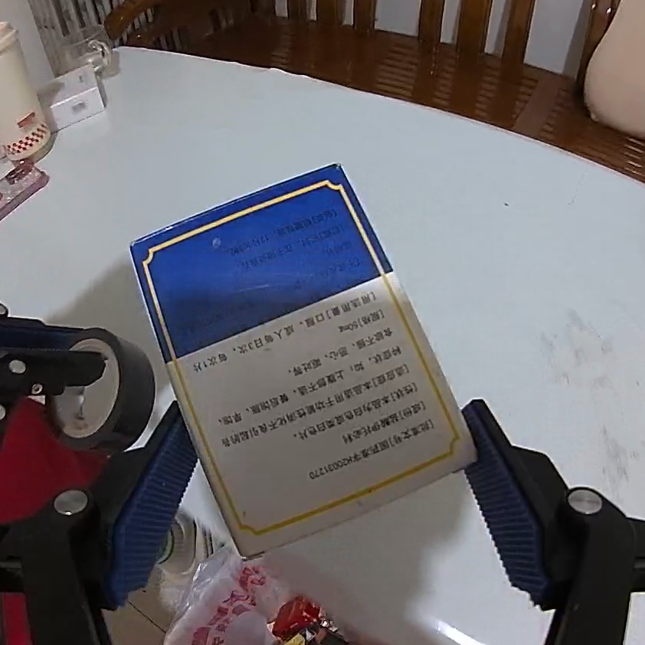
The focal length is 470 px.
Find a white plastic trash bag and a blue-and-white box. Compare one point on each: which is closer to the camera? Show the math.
White plastic trash bag: at (218, 638), depth ≈ 48.8 cm
Blue-and-white box: at (316, 400), depth ≈ 10.3 cm
Compare the depths: 10.3 < 48.8
Closer to the camera: blue-and-white box
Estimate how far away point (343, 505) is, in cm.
9.6
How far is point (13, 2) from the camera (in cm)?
94.8
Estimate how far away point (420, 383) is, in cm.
10.4
